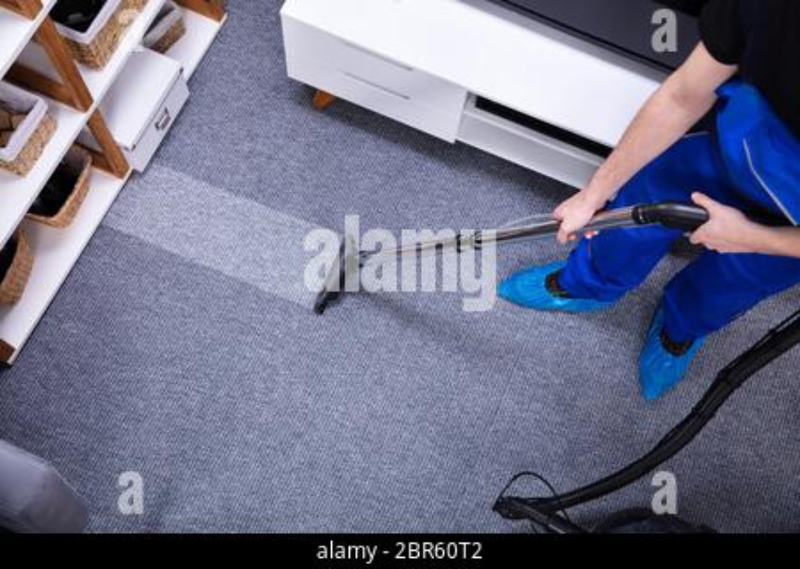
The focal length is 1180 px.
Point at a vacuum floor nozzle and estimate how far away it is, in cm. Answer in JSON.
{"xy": [333, 281], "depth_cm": 319.1}
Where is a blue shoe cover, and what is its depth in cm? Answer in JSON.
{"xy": [539, 292], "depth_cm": 326.8}
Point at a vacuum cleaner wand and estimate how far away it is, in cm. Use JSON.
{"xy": [507, 235], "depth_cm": 276.8}
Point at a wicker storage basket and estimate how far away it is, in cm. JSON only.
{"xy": [75, 191], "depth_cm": 316.1}
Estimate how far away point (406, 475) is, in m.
3.161
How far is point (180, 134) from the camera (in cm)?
342.9
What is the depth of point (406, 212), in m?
3.395
